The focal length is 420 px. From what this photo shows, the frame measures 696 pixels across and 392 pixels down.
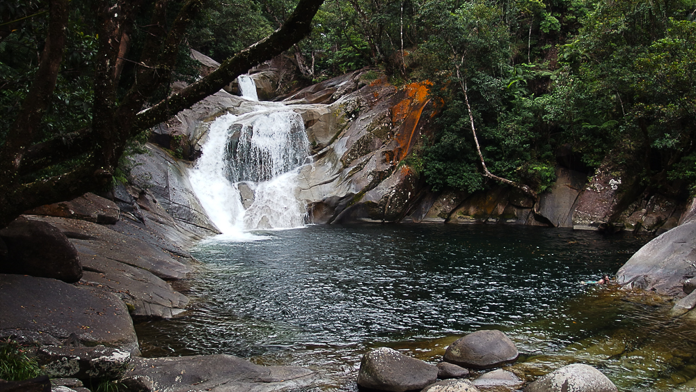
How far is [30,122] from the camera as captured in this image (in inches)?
185

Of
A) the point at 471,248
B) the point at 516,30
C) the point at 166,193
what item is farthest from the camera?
the point at 516,30

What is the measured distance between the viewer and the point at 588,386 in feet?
17.8

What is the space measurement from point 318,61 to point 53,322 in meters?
38.6

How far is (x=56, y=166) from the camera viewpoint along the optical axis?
12000 millimetres

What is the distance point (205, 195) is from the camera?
2369 cm

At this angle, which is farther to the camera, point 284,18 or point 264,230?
point 284,18

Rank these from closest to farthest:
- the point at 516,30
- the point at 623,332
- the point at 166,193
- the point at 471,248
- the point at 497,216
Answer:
the point at 623,332
the point at 471,248
the point at 166,193
the point at 497,216
the point at 516,30

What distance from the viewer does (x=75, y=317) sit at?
21.7 ft

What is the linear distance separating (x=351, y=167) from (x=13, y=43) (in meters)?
20.2

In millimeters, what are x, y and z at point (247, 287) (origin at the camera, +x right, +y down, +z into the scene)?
(-2735, 2499, 11391)

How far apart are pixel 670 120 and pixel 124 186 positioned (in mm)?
22358

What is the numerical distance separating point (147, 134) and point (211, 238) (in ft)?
19.2

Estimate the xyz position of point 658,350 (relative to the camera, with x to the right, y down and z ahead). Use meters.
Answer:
(5.39, 2.69, 7.28)

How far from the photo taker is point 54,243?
7.63m

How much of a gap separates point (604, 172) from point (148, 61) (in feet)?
74.7

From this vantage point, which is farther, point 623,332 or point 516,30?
point 516,30

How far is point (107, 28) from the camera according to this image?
4.78m

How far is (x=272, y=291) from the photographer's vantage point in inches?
437

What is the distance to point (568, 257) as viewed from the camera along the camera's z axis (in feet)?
48.9

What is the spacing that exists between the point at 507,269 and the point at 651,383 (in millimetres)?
7218

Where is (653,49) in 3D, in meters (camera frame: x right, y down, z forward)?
(12.83, -6.16, 17.56)

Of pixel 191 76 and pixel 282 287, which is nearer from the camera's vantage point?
pixel 282 287
